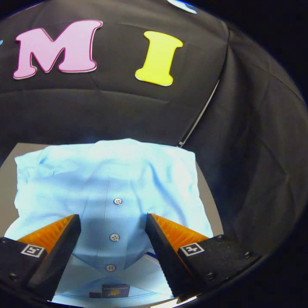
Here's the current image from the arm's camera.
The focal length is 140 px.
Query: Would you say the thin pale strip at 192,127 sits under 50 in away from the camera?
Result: Yes.
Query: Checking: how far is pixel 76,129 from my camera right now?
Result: 21.7 in.
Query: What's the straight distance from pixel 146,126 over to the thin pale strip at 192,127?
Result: 10.9 in.
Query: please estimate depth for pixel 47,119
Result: 18.2 in.
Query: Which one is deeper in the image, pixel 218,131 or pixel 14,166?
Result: Pixel 218,131.
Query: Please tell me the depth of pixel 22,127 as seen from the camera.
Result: 16.8 in.
